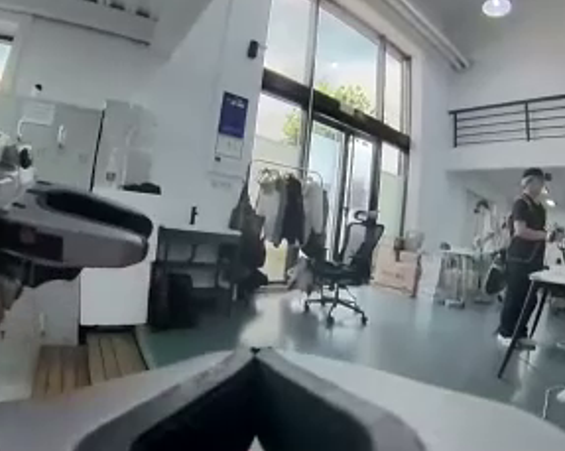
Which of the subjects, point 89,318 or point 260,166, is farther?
point 260,166

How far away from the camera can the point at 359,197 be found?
15.673 ft

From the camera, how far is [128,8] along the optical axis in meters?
2.089

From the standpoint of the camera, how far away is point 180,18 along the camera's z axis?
190.6cm

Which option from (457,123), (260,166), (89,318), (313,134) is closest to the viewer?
(89,318)

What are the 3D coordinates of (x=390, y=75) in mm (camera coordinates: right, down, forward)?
(2115, -2815, 5160)

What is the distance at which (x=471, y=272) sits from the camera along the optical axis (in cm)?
477.2

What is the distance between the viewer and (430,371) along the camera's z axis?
199.1 centimetres

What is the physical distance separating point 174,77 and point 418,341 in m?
3.419

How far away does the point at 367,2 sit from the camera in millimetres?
4092

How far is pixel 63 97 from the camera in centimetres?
202.2

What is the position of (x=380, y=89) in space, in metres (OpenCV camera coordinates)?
(1.792, -2.390, 4.904)

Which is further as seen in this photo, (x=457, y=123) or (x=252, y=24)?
(x=457, y=123)

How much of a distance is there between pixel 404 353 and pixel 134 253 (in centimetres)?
258.8

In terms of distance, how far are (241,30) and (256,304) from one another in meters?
3.092

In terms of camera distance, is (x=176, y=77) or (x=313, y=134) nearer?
(x=176, y=77)

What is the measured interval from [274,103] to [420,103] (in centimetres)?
326.8

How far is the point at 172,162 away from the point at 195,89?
0.794 meters

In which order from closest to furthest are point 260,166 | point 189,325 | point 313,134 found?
point 189,325, point 260,166, point 313,134

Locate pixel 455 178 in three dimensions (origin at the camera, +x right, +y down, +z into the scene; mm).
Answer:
(3859, -995, 6137)

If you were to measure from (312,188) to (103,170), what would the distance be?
223.0 cm

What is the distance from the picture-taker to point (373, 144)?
16.014 feet

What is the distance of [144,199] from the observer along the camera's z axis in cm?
205.3
